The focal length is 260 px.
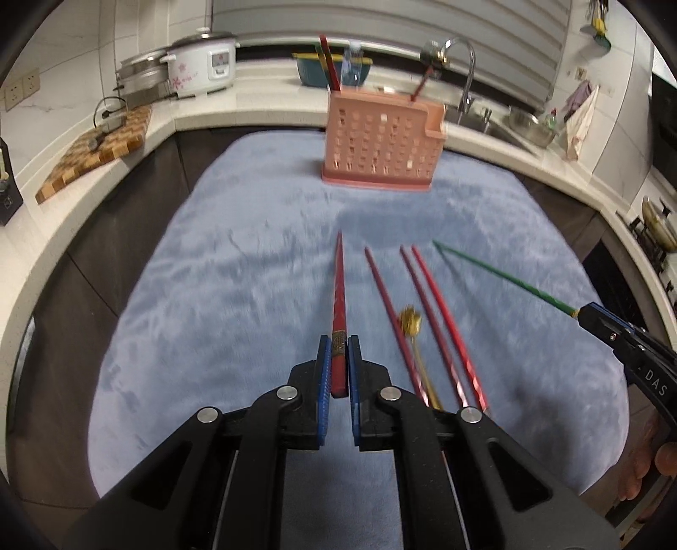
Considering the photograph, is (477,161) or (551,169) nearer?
(477,161)

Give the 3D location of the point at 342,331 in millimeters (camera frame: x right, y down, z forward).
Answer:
(2, 30, 134)

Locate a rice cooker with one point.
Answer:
(201, 67)

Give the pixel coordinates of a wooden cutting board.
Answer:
(97, 148)

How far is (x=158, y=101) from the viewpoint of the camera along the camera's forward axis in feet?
2.046

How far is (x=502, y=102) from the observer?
93.6 centimetres

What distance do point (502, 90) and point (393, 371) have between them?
55.75 inches

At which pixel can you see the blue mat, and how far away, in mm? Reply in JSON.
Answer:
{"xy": [211, 296], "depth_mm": 232}

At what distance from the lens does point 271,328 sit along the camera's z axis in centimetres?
22.1

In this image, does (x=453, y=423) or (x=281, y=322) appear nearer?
(x=453, y=423)

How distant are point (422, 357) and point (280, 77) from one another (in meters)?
1.137

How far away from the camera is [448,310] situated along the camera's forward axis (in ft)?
0.834

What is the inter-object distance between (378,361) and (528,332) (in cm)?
19.1

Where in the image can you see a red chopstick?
(338, 292)

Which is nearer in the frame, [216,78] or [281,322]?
[281,322]

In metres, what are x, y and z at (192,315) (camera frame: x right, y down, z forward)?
(-0.138, 0.038, 0.215)

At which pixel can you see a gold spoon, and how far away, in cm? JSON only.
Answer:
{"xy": [411, 323], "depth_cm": 23.0}

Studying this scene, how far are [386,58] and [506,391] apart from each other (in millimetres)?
1271

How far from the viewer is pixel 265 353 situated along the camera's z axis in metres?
0.205

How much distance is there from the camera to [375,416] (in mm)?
68

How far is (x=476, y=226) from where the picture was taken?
351 millimetres

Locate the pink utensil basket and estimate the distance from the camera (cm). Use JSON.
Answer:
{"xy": [383, 146], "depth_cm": 34.2}

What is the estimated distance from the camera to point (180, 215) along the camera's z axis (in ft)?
1.050
